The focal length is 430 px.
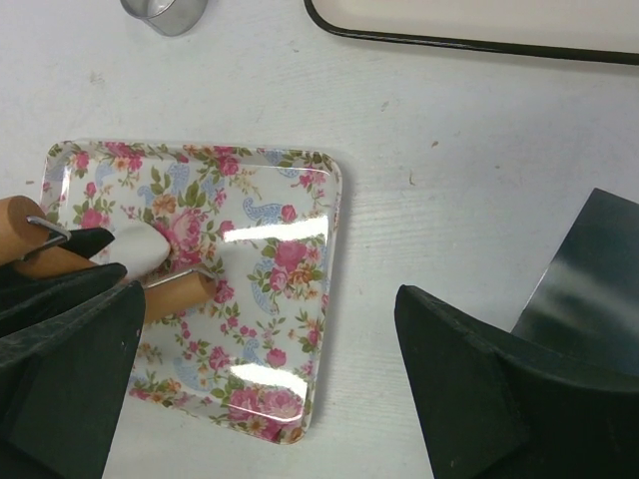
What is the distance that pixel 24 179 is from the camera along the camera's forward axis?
42.1 centimetres

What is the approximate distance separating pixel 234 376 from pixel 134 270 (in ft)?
0.384

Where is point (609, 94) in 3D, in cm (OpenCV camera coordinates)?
(17.5, -8.8, 27.8)

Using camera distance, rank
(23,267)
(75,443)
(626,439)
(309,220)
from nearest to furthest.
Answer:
(626,439), (75,443), (23,267), (309,220)

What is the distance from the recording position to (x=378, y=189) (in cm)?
31.5

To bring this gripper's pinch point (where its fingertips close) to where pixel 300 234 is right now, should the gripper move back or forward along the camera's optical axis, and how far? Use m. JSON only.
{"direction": "forward", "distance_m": 0.178}

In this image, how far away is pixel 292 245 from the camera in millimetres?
327

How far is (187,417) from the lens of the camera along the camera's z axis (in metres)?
0.346

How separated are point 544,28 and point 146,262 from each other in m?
0.328

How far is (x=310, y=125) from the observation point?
333mm

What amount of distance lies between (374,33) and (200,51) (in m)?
0.156

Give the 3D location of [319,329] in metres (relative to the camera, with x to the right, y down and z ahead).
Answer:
(0.000, 0.064, 0.309)

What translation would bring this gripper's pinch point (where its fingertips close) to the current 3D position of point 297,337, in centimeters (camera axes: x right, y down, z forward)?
(0.1, 5.5, 17.3)

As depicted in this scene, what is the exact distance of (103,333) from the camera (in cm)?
10.8

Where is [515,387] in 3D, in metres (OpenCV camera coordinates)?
(0.034, 0.026, 0.079)

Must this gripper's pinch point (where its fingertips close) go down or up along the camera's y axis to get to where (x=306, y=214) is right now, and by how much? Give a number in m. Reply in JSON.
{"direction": "up", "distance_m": 0.037}

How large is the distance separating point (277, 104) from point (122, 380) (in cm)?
26.6

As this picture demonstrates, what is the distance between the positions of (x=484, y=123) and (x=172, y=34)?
0.273 m

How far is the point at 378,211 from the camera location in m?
0.314

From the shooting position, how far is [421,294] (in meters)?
0.133

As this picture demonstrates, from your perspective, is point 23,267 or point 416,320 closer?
point 416,320

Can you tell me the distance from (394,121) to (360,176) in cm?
4.5

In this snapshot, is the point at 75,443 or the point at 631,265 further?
the point at 631,265

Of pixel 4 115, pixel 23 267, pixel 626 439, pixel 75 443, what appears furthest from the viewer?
pixel 4 115

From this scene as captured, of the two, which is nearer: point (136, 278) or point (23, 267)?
point (23, 267)

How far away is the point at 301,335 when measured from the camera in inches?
12.63

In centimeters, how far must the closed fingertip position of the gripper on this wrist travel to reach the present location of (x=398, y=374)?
18.5
